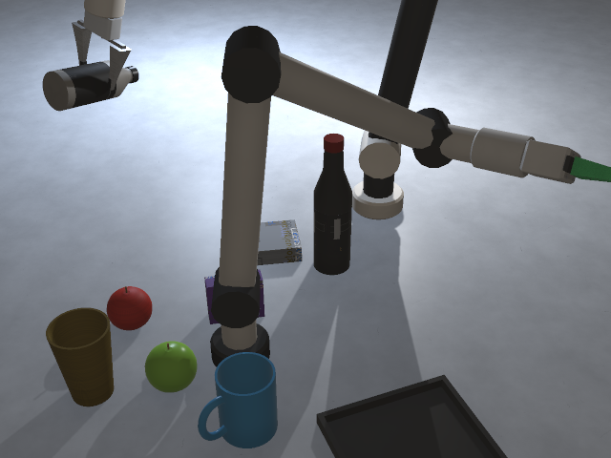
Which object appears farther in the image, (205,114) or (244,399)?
(205,114)

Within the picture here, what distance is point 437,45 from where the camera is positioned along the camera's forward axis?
6.702 ft

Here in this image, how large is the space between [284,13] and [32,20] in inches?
29.89

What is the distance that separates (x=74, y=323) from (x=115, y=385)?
104 millimetres

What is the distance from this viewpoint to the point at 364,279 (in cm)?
118.5

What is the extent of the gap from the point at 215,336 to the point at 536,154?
49.0 centimetres

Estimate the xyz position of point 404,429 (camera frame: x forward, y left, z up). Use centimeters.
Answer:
(92.8, -12.3, -25.1)

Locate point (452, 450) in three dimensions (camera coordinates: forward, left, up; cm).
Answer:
(90.1, -17.9, -26.9)

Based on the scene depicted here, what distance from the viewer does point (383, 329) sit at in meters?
1.086

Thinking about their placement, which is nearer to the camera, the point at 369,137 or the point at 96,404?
the point at 96,404

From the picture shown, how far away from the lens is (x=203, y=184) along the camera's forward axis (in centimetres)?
143.1

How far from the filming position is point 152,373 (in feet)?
3.129

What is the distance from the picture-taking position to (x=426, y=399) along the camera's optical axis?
0.969 metres

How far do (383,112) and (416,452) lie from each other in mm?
421

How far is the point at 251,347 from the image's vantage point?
100.5 centimetres

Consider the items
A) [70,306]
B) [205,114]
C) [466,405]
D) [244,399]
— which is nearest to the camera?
[244,399]

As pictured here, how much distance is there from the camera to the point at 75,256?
1.241 metres
